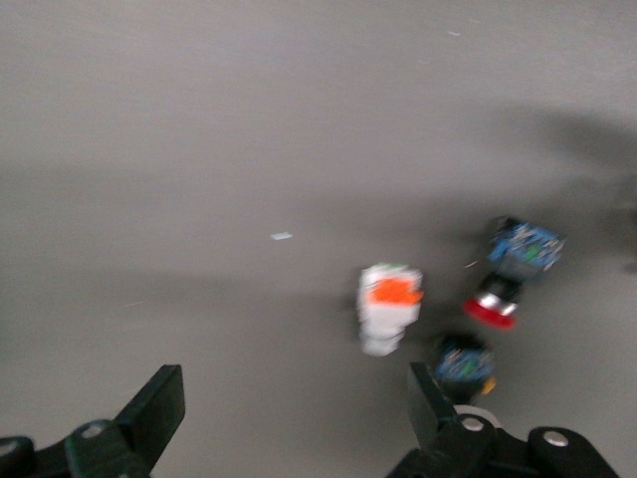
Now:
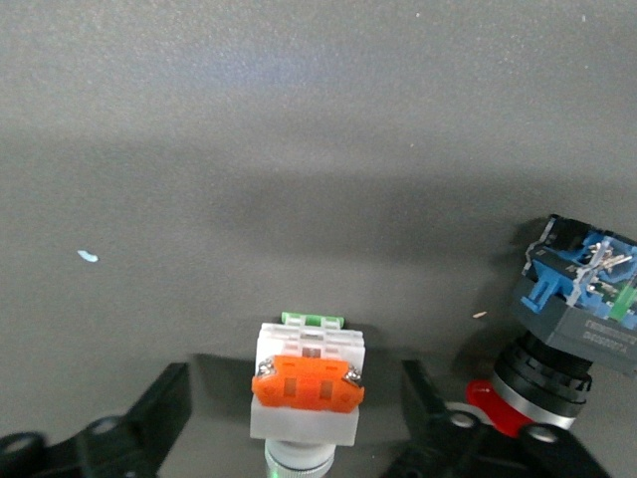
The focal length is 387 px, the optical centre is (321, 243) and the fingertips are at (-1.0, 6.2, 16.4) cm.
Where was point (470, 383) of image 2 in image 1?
[465, 300]
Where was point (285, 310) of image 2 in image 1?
[379, 261]
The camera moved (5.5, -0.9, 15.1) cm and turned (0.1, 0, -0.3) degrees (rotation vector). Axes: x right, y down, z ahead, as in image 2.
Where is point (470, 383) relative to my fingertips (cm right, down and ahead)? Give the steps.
Same point in image 1: (465, 300)
Lens distortion: small
With the camera's turn undone = (465, 300) rotated by (-0.1, 0, 0.3) degrees = (465, 301)
Parallax in y = 301 - 383 = -82 px
Pixels from centre = 301 - 243 = 58 px
Depth = (focal length · move down - pixels from centre · move ahead) / parallax = (387 · (-0.9) - 58 · 15.1) / (-82) = (-348.3 - 875.8) / (-82) = -1224.1 / (-82) = 14.9 cm
Right of the camera = (x - centre x) · depth / focal length = (470 - 321) · 14.9 / 387 = 5.7 cm
Down from the camera = (y - centre y) · depth / focal length = (383 - 243) · 14.9 / 387 = 5.4 cm
Offset = (right, down, depth) - fingertips = (5.7, 5.4, 14.9) - (-1.0, 6.2, 16.4) = (6.7, -0.8, -1.5) cm
If I closed now, would that point be between the fingertips? no
